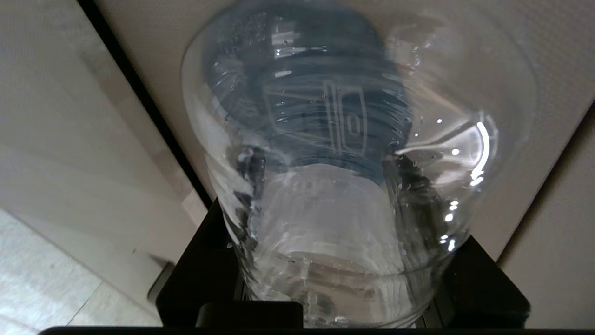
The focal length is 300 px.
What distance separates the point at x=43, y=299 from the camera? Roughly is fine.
Around 65 cm.
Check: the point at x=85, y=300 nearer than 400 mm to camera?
no
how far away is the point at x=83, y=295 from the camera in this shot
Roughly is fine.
Roughly 72 cm from the viewpoint.
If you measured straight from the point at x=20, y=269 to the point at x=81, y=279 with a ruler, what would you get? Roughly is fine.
Around 14 cm.
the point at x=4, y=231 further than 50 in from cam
no
